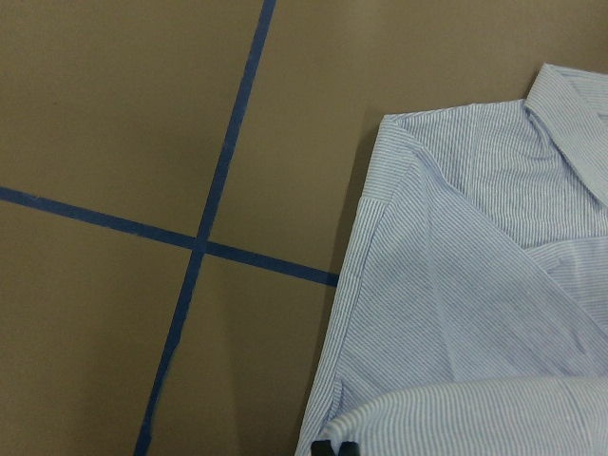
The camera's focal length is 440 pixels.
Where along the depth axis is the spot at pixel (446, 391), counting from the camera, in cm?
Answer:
21.5 cm
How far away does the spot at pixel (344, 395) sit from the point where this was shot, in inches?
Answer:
13.3 in
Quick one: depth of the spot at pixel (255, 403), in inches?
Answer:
13.1 in
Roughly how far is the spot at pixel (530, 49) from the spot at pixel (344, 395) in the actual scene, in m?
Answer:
0.329 m
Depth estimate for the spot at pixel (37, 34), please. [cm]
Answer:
35.8 cm
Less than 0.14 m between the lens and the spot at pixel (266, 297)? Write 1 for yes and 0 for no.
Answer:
0
